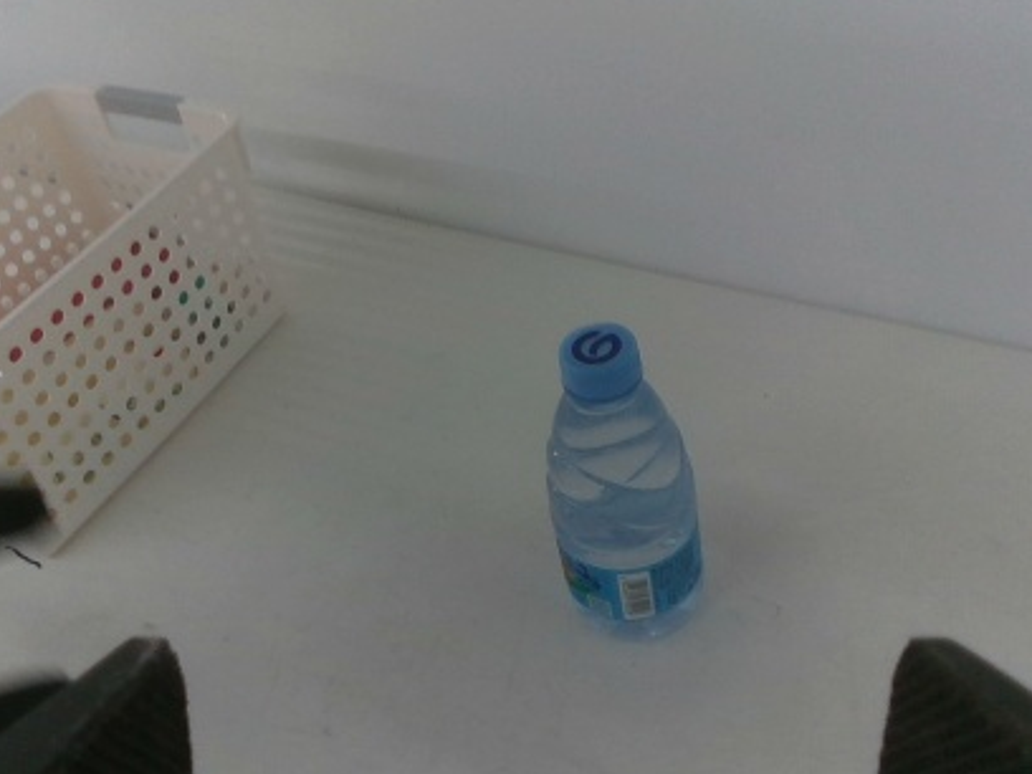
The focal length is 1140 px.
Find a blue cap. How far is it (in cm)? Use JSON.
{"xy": [600, 355], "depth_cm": 44.7}
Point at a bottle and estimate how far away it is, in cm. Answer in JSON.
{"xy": [620, 491], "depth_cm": 46.5}
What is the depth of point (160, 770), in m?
0.109
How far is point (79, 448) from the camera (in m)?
0.636
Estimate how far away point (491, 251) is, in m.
0.783
